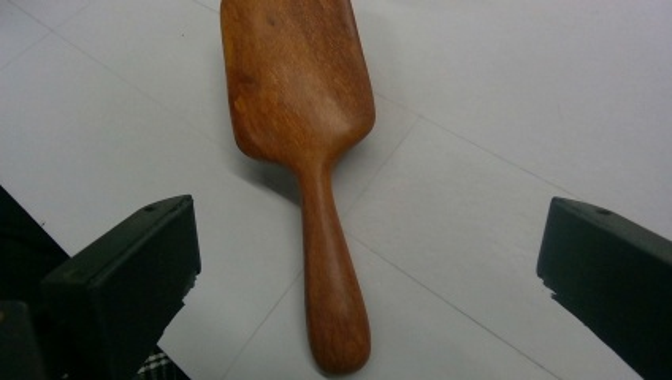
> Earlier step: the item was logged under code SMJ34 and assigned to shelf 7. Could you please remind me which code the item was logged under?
SMJ34
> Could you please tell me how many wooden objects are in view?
Just one
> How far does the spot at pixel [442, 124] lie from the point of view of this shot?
22.3 cm
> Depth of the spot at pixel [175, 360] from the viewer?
17.9 cm
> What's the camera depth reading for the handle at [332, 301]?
16.3 cm
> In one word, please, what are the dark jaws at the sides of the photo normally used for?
Gripping
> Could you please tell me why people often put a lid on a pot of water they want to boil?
A lid keeps the heat in, so the water boils sooner.
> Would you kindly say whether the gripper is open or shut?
Open
